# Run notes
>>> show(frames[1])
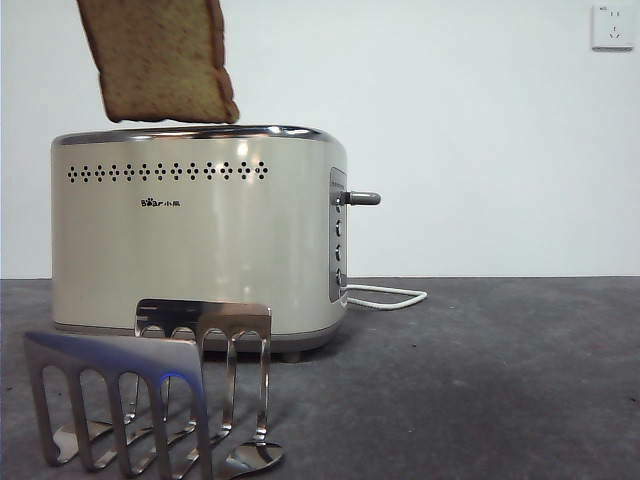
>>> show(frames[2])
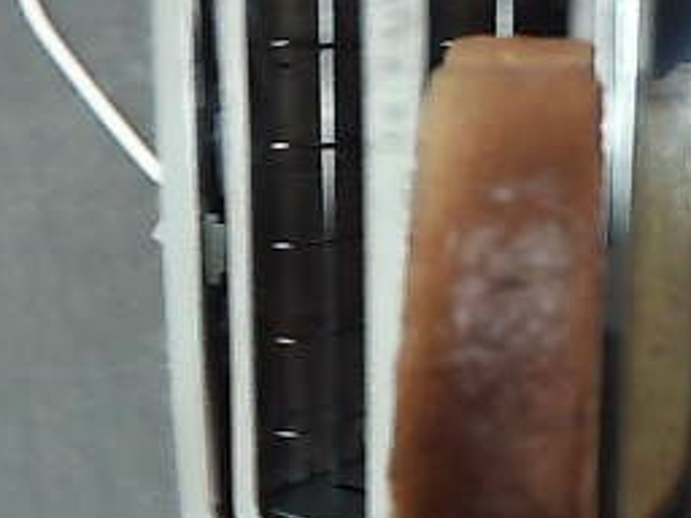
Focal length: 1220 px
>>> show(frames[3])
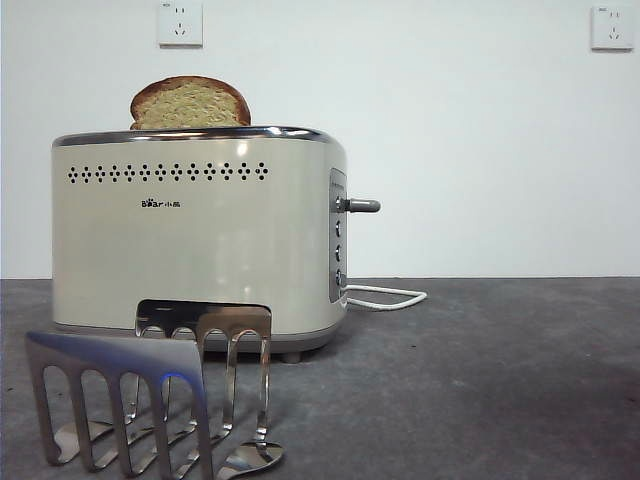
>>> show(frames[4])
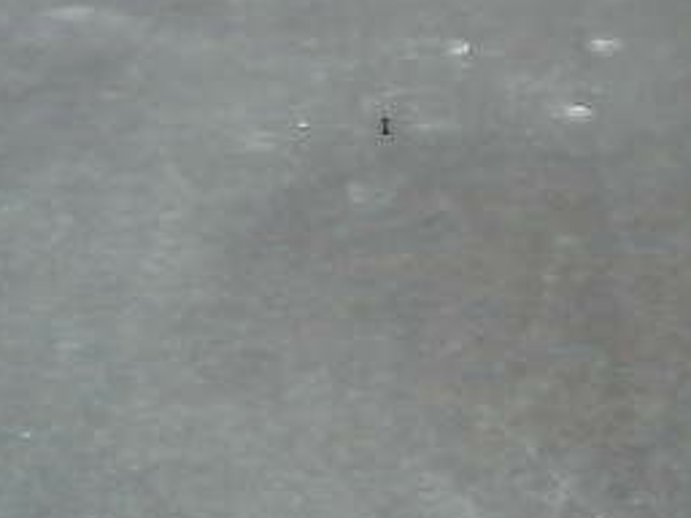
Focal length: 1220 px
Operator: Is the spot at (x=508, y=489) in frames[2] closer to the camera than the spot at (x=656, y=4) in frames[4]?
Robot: yes
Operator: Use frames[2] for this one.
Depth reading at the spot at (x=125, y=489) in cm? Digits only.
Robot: 64
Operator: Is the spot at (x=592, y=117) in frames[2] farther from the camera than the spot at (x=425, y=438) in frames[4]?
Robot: no
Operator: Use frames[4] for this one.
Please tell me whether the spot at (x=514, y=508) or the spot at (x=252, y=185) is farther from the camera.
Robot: spot at (x=252, y=185)
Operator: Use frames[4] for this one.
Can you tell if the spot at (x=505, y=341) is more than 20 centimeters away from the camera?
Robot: yes
